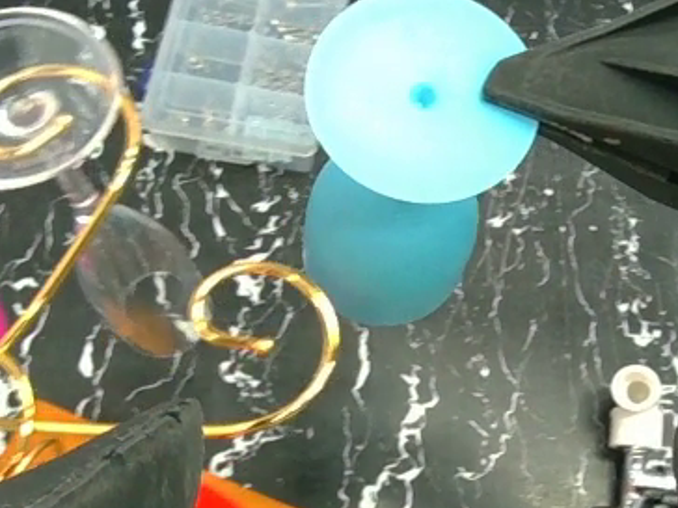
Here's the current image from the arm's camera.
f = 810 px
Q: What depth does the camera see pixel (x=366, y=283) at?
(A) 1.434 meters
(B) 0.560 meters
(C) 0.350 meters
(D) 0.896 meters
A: C
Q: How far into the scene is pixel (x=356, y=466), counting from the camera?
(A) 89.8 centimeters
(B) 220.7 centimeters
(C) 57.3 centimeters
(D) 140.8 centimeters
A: C
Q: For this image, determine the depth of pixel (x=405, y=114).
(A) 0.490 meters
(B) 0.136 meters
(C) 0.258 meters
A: C
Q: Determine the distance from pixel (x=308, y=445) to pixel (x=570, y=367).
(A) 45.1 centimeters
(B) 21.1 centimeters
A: B
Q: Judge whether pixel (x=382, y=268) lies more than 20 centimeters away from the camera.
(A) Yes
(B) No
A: A
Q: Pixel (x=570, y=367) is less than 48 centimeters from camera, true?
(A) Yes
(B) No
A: B
